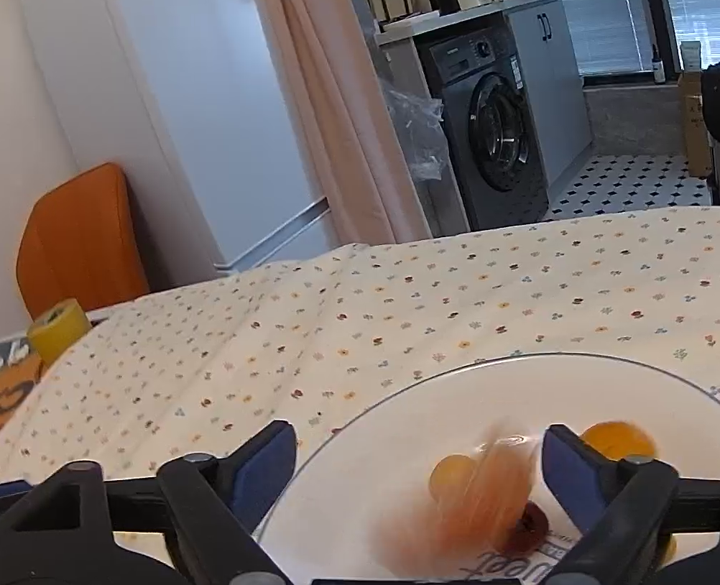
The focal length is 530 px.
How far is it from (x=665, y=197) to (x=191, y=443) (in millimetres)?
2127

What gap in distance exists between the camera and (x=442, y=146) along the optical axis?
1524mm

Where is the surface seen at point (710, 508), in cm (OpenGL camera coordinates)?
(6.0, -3.8, -7.3)

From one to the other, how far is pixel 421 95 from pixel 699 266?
1.35 metres

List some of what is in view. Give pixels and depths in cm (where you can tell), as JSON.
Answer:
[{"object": "round white plate", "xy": [653, 390], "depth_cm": 20.6}, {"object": "small dark red fruit", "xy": [529, 524]}, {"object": "small round orange fruit", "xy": [450, 471]}, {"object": "pale orange peeled citrus segment", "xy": [484, 494]}, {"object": "larger orange fruit", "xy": [617, 438], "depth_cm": 18.8}]

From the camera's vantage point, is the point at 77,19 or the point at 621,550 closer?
the point at 621,550

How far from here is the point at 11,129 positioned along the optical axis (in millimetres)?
1169

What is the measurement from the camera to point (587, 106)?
2.42 m

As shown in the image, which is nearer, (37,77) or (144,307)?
(144,307)

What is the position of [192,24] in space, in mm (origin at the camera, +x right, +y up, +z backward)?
(-358, 551, -977)

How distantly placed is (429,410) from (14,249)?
1.38 meters

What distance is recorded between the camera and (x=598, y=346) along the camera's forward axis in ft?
0.95

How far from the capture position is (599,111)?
239.6 cm

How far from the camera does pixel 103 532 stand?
0.07m

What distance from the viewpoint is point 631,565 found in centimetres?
5.6

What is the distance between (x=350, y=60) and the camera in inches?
47.57

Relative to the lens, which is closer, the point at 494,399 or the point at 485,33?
the point at 494,399
